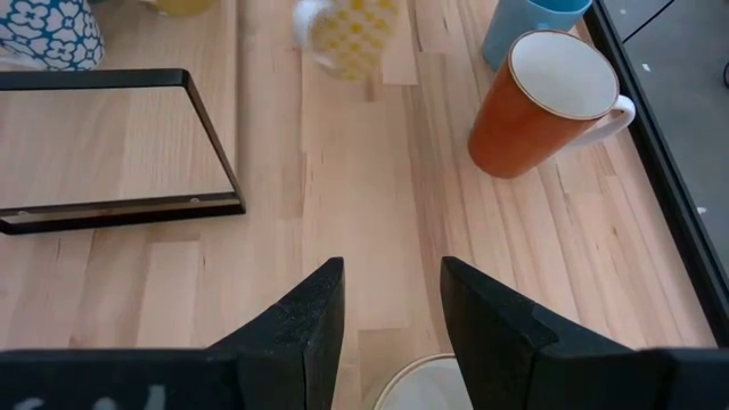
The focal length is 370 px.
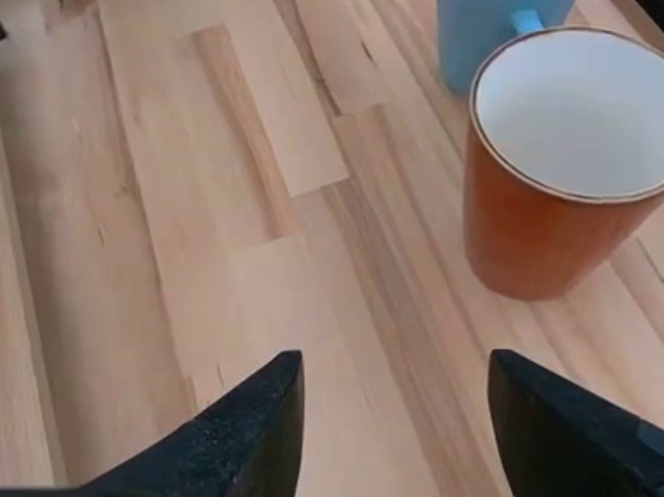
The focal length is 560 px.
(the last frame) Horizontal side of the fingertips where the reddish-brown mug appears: right
